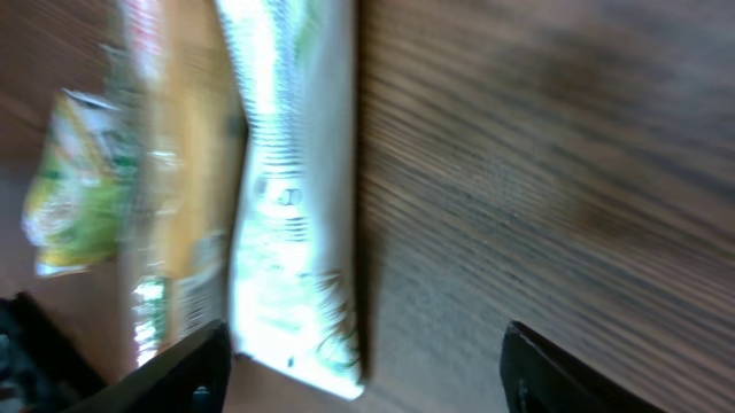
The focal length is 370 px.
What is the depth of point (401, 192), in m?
0.15
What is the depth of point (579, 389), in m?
0.06
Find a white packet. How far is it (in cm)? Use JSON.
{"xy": [289, 36], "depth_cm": 10.9}
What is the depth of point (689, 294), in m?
0.11
